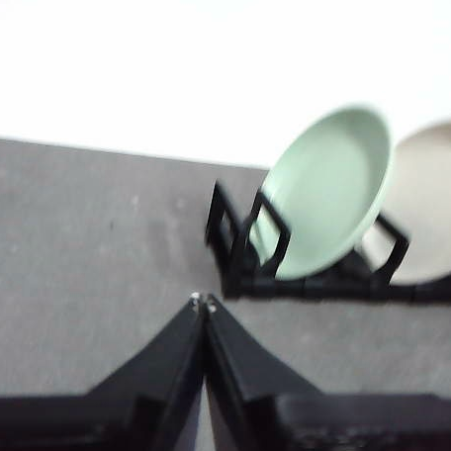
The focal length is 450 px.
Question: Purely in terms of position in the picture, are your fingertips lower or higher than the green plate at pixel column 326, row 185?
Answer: In the picture, the fingertips appear lower than the green plate at pixel column 326, row 185.

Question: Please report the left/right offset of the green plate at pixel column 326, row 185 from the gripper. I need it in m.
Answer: Roughly 0.138 meters right.

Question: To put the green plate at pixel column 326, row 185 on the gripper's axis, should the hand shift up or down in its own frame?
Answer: You'd move down.

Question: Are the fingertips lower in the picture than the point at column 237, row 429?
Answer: No.

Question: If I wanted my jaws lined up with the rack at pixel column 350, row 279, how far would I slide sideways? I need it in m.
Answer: Maybe 0.159 meters right.

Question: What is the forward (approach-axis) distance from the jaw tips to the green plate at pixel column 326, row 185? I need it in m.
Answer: That'd be 0.367 meters.

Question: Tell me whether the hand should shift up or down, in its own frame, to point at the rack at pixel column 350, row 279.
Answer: Move the gripper down.

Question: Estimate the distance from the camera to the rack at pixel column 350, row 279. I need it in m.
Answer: About 0.485 meters from the camera.

